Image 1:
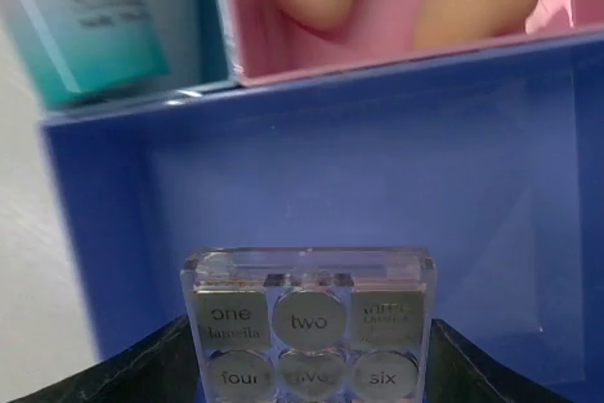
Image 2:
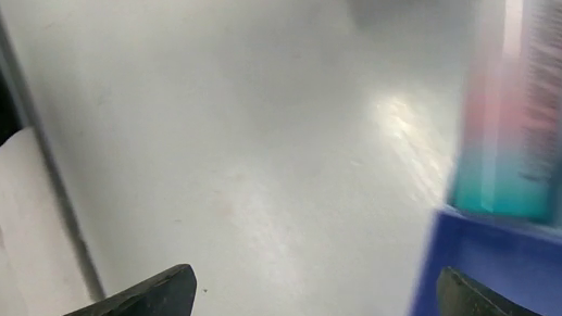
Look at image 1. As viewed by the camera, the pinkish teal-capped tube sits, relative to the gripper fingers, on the left.
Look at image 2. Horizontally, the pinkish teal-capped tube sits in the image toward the right.
